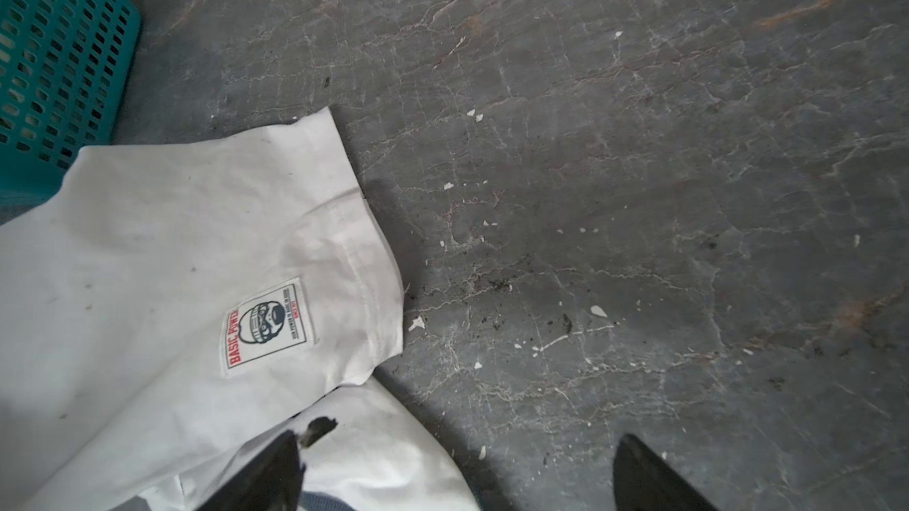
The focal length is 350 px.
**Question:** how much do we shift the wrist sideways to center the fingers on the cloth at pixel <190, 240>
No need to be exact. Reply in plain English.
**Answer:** Lining my fingers up with the cloth at pixel <190, 240> takes a sideways move of 173 mm to the left.

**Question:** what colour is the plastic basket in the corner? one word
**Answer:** Teal

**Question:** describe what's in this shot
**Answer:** A white garment or cloth with a printed patch lies on a cracked grey floor, with a perforated plastic basket in the top-left corner and dark gripper tips at the bottom.

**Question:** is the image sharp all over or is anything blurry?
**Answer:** The floor and patch are fairly sharp, but the dark gripper tips at the bottom edge are blurry.

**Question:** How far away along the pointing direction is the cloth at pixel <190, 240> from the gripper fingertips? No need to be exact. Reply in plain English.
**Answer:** The forward distance from the fingertips along the gripper's axis to the cloth at pixel <190, 240> is 147 mm.

